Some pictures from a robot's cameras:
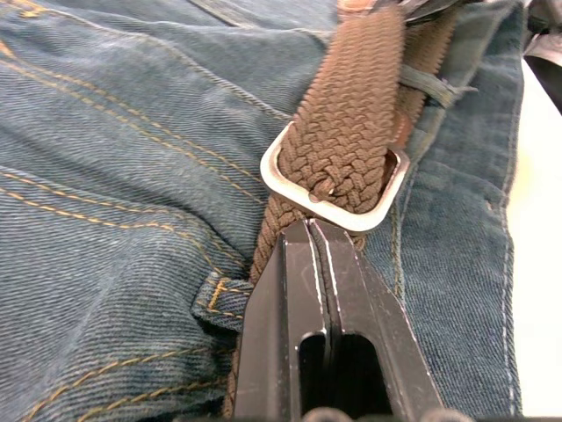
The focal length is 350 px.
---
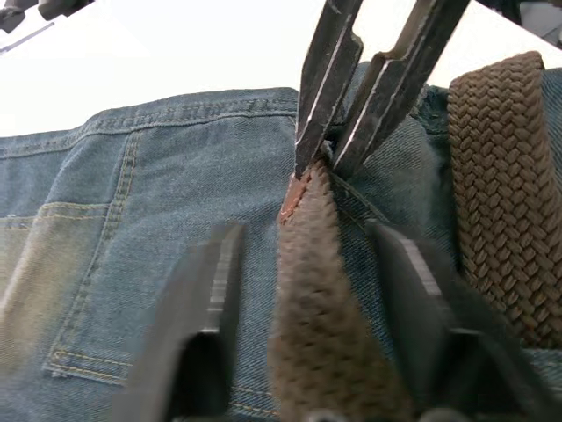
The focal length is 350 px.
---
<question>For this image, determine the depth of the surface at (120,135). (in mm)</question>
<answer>~255 millimeters.</answer>
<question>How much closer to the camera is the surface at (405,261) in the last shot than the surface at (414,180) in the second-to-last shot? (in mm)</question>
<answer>59 millimeters.</answer>
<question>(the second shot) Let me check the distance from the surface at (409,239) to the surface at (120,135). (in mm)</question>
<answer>~239 millimeters.</answer>
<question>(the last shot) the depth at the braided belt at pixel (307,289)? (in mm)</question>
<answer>~82 millimeters.</answer>
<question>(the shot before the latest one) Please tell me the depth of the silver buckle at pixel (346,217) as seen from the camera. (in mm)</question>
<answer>~94 millimeters.</answer>
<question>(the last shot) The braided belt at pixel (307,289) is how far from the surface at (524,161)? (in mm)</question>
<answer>~103 millimeters.</answer>
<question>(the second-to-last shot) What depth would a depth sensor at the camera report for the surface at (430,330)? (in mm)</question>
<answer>~96 millimeters.</answer>
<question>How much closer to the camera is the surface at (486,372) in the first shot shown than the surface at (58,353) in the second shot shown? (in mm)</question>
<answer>88 millimeters.</answer>
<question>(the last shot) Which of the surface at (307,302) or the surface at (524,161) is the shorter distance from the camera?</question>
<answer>The surface at (307,302).</answer>
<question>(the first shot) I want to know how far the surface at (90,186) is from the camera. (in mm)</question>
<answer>~96 millimeters.</answer>
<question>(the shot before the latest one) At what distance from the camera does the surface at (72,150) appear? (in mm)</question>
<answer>~98 millimeters.</answer>
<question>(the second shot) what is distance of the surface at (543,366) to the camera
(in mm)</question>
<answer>~104 millimeters.</answer>
